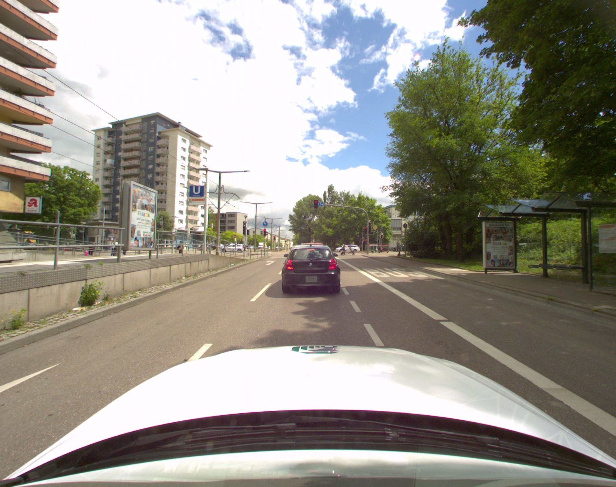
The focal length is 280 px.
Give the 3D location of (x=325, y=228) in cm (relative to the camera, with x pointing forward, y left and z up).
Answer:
(6770, -437, 350)

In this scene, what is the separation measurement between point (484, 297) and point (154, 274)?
9.50m

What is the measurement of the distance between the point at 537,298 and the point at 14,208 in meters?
37.2

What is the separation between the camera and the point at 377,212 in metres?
59.3

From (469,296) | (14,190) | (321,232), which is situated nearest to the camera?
(469,296)

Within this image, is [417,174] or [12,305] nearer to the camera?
[12,305]

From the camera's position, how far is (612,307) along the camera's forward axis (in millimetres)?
5573

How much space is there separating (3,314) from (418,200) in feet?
57.0

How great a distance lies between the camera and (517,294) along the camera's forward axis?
293 inches

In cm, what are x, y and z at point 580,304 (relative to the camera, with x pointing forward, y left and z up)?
(583, -568, -124)

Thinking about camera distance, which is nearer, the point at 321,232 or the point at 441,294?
the point at 441,294

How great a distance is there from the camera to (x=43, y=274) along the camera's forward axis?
5.15 meters

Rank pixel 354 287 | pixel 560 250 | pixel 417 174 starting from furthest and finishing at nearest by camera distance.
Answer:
pixel 417 174, pixel 560 250, pixel 354 287

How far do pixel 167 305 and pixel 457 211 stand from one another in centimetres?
1753

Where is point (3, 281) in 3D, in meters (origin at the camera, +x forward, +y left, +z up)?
(4.47, 4.79, -0.58)

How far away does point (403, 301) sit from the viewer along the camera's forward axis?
22.7ft

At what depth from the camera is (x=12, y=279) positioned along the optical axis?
465 centimetres

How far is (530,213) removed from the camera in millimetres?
10468

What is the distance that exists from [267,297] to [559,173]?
486 inches

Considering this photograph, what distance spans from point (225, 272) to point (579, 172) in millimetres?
15545

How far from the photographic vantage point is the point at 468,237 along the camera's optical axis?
980 inches

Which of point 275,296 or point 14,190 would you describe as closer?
point 275,296

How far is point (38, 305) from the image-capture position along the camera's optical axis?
5.06 metres
